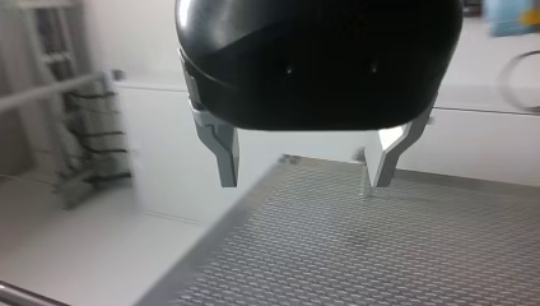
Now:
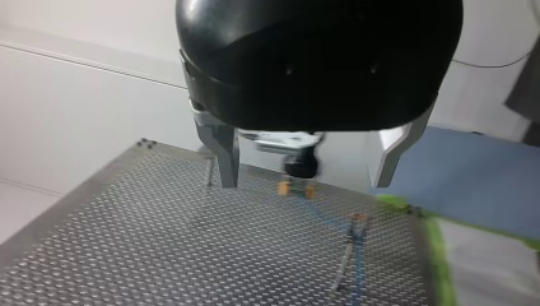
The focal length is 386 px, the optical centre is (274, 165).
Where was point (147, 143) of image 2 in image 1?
[289, 159]
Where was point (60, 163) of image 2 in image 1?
[201, 192]
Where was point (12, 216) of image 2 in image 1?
[164, 246]
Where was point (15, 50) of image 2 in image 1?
[155, 90]
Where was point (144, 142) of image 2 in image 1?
[287, 158]
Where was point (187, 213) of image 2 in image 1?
[350, 230]
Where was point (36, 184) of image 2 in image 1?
[182, 214]
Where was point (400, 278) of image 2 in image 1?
out of view
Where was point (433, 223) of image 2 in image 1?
out of view
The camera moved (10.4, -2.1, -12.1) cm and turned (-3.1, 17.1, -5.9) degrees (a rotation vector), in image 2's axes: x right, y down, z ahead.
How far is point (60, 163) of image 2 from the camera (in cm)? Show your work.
Same point in image 1: (201, 192)
Lens distortion: small
Without the rotation = (201, 192) rotated by (3.1, -17.1, 5.9) degrees = (69, 158)
Disparity in x = 69 - 60 = 9 px, too small to triangulate
Depth by eye ≈ 178.0 cm
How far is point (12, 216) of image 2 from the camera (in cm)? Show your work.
Same point in image 1: (164, 246)
Lens distortion: small
Without the rotation = (164, 246) rotated by (3.1, -17.1, 5.9) degrees = (17, 215)
Disparity in x = 17 - 12 = 5 px, too small to triangulate
Depth by eye ≈ 168.6 cm
